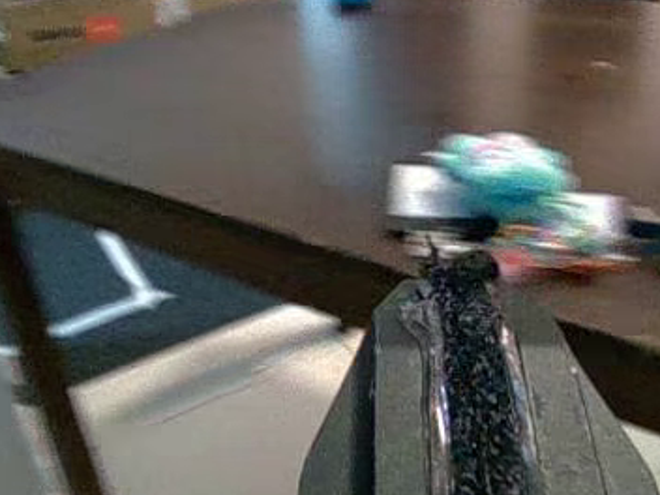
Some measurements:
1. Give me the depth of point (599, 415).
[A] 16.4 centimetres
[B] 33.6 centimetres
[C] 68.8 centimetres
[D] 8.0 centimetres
D
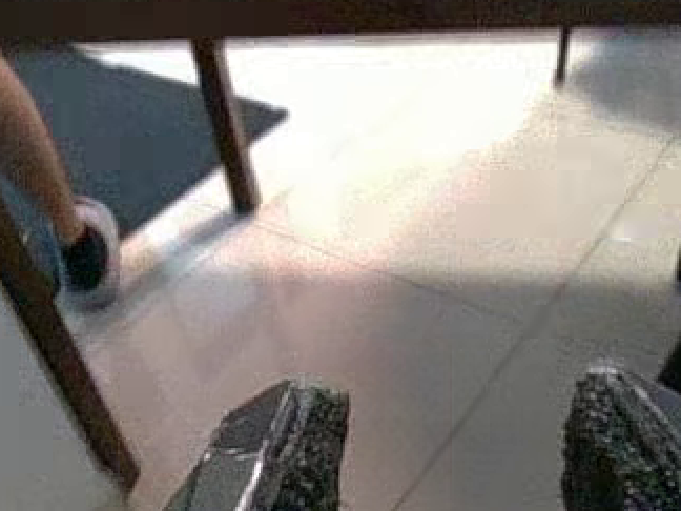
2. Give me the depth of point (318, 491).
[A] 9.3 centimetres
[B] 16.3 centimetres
A
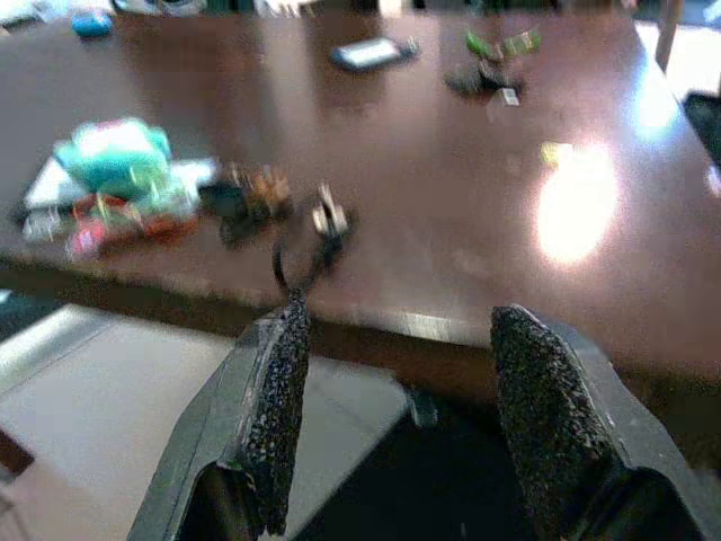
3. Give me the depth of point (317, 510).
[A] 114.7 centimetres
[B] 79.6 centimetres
B
